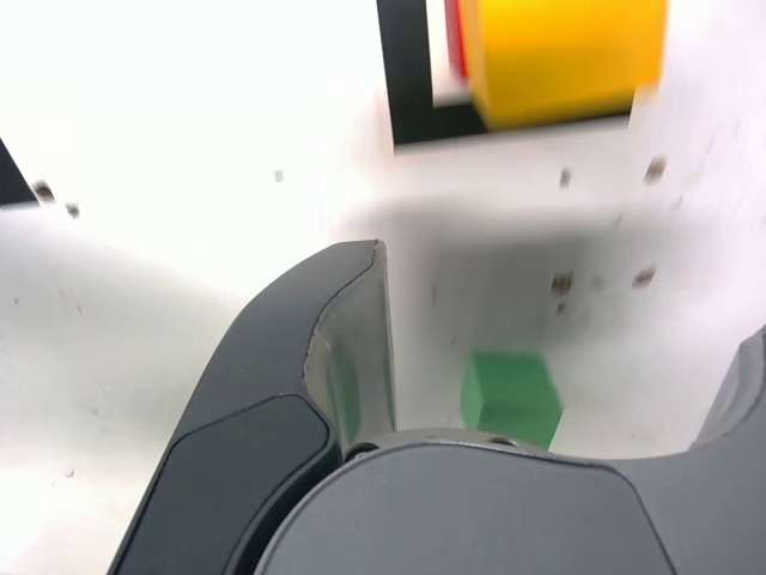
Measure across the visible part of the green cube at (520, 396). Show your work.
Physical size ≈ 5.2 cm
Edge pixels: (464, 382), (560, 407)
Apparent size = √((560 - 464)² + (407 - 382)²) = 99 px
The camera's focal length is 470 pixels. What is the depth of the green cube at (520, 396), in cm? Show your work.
Distance from the camera = focal length × physical size / apparent size = 470 × 5.2 / 99 = 24.7 cm
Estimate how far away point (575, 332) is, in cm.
24.9
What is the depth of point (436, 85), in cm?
18.6
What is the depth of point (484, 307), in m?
0.242
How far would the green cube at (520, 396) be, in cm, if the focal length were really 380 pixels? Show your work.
Distance from the camera = focal length × physical size / apparent size = 380 × 5.2 / 99 = 20.0 cm
